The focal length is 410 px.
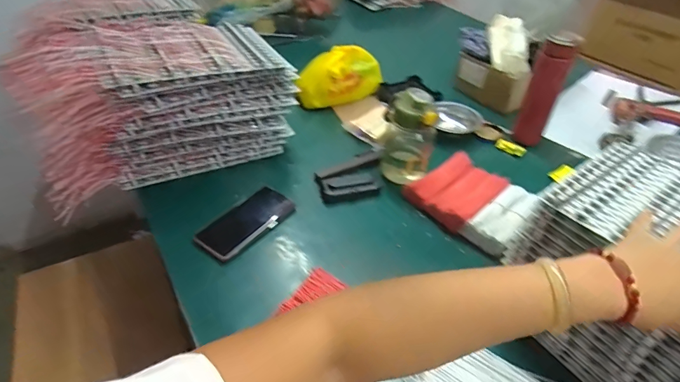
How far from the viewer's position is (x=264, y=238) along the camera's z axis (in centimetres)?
64.5

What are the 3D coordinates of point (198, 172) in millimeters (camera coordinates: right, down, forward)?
(-266, -35, 765)

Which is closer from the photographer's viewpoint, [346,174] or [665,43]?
[346,174]

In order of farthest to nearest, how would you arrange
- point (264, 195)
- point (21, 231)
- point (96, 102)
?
point (21, 231) > point (264, 195) > point (96, 102)

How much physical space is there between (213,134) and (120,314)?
396 millimetres

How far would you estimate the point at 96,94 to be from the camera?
611 millimetres

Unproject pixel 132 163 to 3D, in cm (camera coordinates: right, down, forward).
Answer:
(-36.1, -4.8, 70.7)

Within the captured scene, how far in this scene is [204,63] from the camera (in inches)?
25.70

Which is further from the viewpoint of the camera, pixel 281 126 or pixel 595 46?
pixel 595 46

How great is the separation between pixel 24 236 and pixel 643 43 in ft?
8.528

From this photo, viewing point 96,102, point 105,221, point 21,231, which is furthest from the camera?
point 105,221

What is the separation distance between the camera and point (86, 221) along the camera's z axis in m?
1.593

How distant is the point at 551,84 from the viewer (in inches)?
29.85

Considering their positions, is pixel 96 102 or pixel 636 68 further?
pixel 636 68

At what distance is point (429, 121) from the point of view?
2.191 ft

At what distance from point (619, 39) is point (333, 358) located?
6.986 ft

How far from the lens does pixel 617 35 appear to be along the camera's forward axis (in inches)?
71.57

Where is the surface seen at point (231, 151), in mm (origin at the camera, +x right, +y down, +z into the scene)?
(-204, -74, 764)

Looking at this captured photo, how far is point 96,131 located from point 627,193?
0.746 metres

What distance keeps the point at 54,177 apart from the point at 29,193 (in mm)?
702

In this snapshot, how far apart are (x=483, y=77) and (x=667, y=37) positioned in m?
1.378

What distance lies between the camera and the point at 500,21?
0.900m

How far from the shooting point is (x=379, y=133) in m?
0.839
